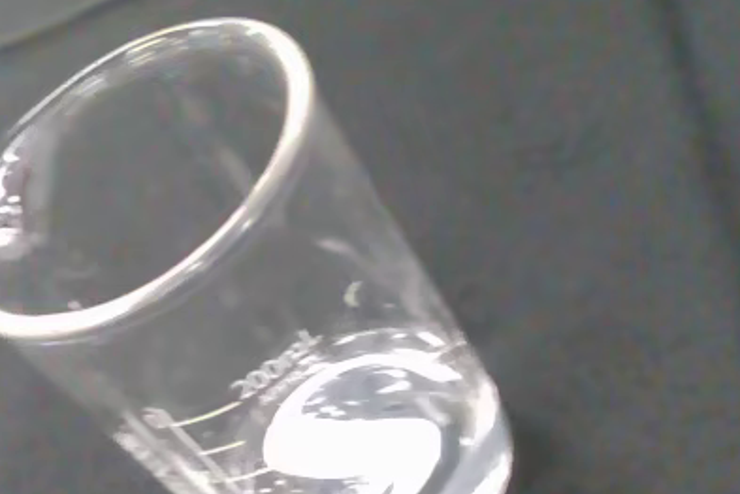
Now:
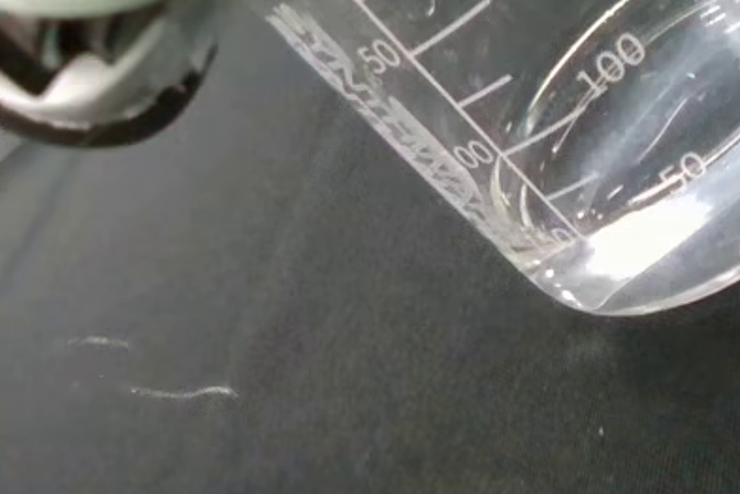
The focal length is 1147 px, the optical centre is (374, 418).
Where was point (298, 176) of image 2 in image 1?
out of view
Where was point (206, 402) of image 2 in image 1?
out of view
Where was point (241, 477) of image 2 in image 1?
out of view
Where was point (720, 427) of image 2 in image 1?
out of view
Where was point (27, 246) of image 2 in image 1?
out of view
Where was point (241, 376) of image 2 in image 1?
out of view
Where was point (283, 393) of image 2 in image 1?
out of view
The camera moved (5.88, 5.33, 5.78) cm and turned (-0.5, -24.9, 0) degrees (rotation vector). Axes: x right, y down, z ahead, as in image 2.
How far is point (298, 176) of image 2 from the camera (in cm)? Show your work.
Same point in image 1: out of view, so can't triangulate
Estimated depth ≈ 30.4 cm
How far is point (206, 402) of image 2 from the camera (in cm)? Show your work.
Same point in image 1: out of view, so can't triangulate
Estimated depth ≈ 26.4 cm
